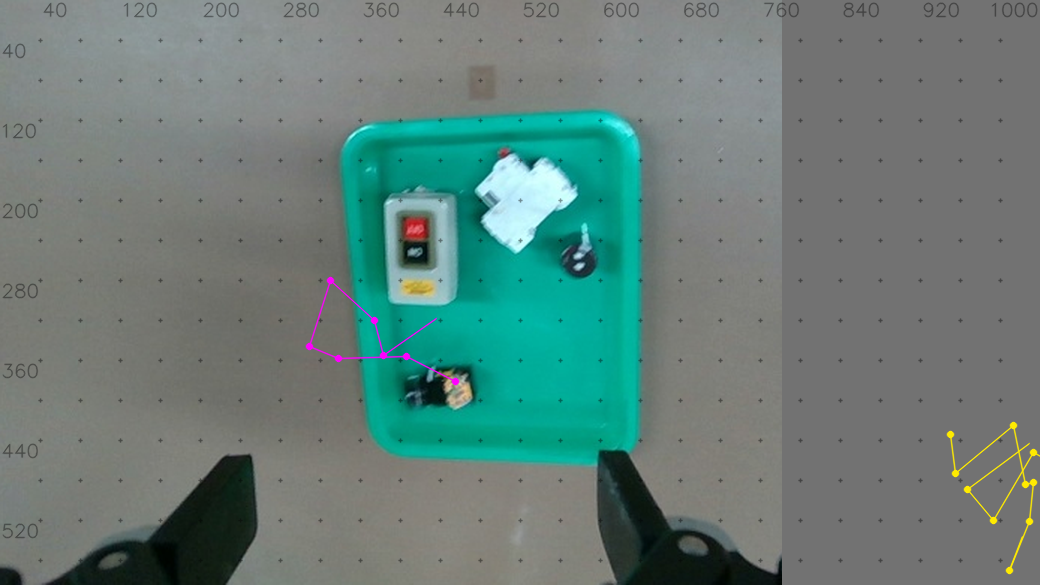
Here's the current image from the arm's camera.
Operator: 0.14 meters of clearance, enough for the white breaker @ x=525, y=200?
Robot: Yes.
